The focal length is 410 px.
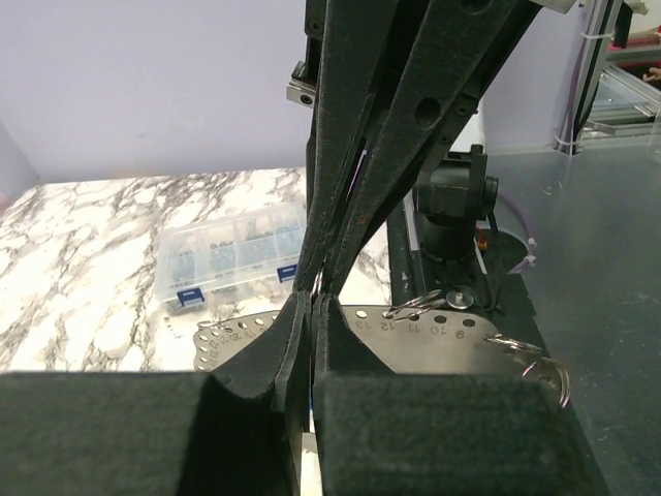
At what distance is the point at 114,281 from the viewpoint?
1.832 feet

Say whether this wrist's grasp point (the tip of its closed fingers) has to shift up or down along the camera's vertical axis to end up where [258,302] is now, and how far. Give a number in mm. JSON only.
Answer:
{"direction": "down", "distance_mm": 42}

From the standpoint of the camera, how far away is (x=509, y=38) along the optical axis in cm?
13.4

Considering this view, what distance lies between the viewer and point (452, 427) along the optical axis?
0.031m

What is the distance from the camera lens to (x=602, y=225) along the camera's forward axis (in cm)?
54.6

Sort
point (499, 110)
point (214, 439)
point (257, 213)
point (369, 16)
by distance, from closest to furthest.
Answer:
point (214, 439), point (369, 16), point (257, 213), point (499, 110)

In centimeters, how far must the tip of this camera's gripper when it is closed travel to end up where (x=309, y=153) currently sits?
7.5

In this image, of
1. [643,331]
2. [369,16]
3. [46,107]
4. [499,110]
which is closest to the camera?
[369,16]

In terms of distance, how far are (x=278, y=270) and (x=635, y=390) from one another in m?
0.376

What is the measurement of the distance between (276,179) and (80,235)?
1.111 feet

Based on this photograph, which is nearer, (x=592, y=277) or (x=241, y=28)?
(x=592, y=277)

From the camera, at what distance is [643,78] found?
42.29 inches

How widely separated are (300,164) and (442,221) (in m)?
0.400

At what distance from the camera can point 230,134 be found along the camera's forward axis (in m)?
0.762

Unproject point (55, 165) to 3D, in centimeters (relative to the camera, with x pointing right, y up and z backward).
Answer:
(-57.5, 18.0, -82.5)

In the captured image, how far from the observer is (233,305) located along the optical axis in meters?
0.500

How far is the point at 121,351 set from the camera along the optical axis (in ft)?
1.509

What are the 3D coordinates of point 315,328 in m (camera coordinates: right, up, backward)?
(-0.005, -0.020, -0.109)

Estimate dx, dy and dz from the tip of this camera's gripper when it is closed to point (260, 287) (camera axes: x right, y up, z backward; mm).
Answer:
(-84, -24, -355)

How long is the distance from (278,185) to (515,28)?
0.609m

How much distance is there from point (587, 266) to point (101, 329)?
600 millimetres

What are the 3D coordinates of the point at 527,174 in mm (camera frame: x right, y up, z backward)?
(319, 130, -663)

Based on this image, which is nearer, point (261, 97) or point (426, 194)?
point (426, 194)

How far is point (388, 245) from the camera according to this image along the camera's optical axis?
0.564m

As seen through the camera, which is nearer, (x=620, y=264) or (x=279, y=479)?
(x=279, y=479)

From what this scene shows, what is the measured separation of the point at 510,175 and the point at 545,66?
0.180 m

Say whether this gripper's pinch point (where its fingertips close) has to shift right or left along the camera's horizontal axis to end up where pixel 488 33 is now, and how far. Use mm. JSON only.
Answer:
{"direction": "right", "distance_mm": 48}
